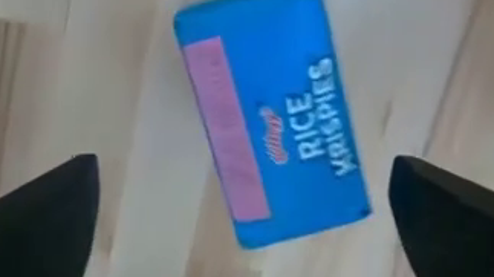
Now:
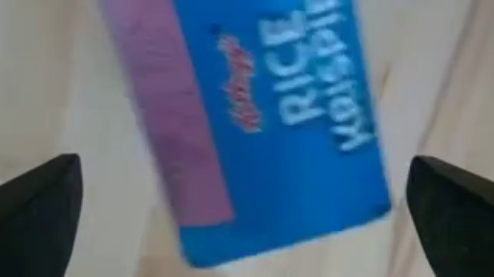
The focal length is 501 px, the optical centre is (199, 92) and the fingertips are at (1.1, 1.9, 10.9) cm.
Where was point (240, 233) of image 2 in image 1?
[275, 226]
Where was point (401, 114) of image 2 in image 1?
[402, 140]
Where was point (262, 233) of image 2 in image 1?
[288, 226]
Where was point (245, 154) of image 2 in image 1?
[277, 177]
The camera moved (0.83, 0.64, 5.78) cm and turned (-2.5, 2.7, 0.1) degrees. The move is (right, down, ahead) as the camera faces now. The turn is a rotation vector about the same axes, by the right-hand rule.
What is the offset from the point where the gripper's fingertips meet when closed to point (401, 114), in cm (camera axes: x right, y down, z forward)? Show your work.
Match in image 1: (402, 140)
Lens distortion: small
Without the rotation = (402, 140) rotated by (2.5, -2.7, -0.1) degrees = (374, 117)
Shift in x = 374 − 401 = -27 px
Pixels from centre = 374 − 199 = 175 px
Depth = (focal length × move right − pixels from centre × move ahead) ÷ shift = (501 × 0.83 − 175 × 5.78) ÷ (-27) = (415.83 − 1011.5) ÷ (-27) = -595.67 ÷ (-27) = 22.1 cm
Right of the camera = (x − centre x) × depth ÷ focal length = (401 − 199) × 22.1 ÷ 501 = 8.9 cm
Down from the camera = (y − centre y) × depth ÷ focal length = (114 − 92) × 22.1 ÷ 501 = 1.0 cm
Offset = (right, down, depth) − fingertips = (8.9, 1.0, 22.1) − (1.1, 1.9, 10.9) = (7.8, -0.9, 11.2) cm
Would closing now pinch that exact spot? no
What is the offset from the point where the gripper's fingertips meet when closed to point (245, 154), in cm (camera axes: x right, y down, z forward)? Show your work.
Match in image 1: (277, 177)
Lens distortion: small
Without the rotation = (277, 177) rotated by (2.5, -2.7, -0.1) degrees = (253, 154)
Shift in x = 253 − 245 = 8 px, too small to triangulate
Estimated depth ≈ 8.6 cm
Right of the camera = (x − centre x) × depth ÷ focal length = (245 − 199) × 8.6 ÷ 501 = 0.8 cm
Down from the camera = (y − centre y) × depth ÷ focal length = (154 − 92) × 8.6 ÷ 501 = 1.1 cm
Offset = (right, down, depth) − fingertips = (0.8, 1.1, 8.6) − (1.1, 1.9, 10.9) = (-0.3, -0.8, -2.3) cm
Would closing now pinch that exact spot? maybe
